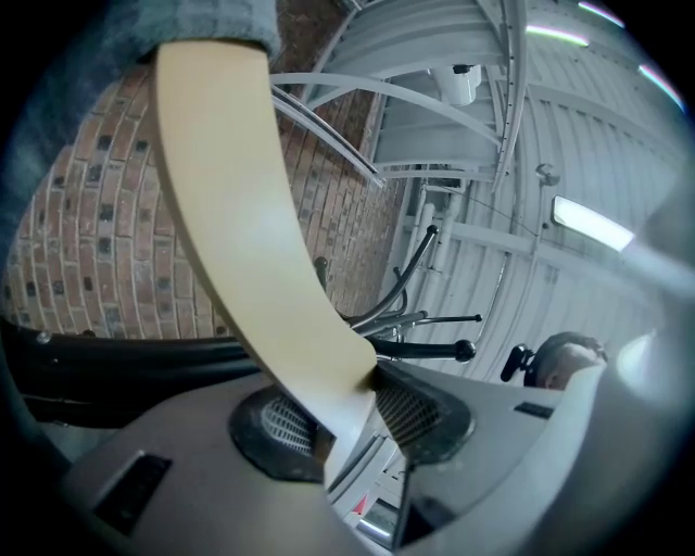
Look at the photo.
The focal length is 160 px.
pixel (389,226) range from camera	51.5 in
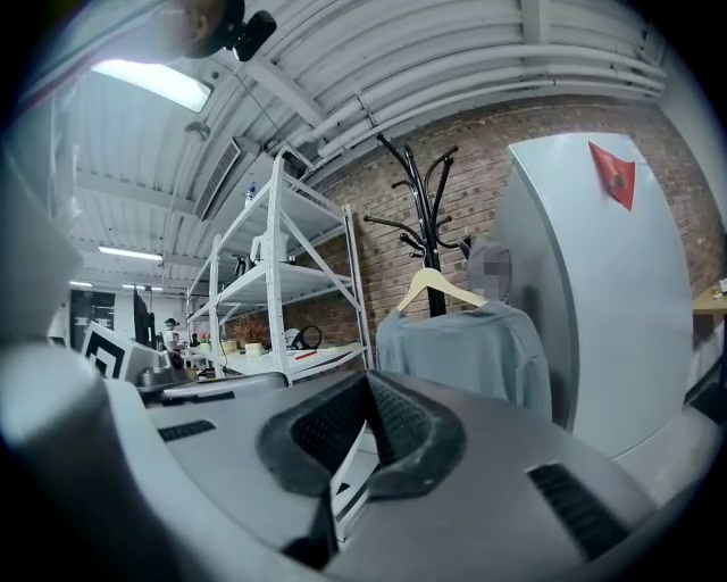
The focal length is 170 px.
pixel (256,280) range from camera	27.6 in
